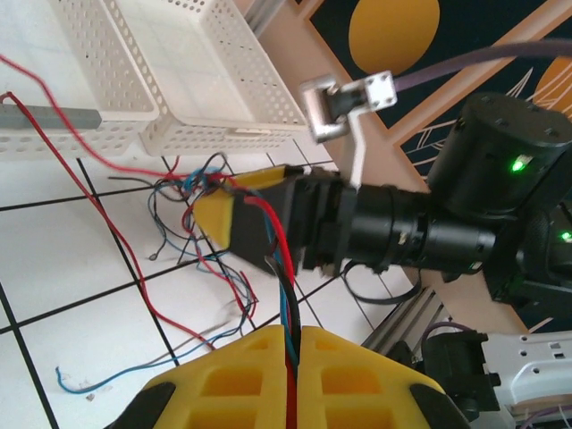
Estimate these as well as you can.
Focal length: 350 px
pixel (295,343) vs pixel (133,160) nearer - pixel (295,343)
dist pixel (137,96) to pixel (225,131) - 11.5 cm
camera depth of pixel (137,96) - 37.0 cm
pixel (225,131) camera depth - 45.0 cm
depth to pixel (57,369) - 26.5 cm
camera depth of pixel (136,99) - 37.2 cm
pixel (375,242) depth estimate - 23.4 cm
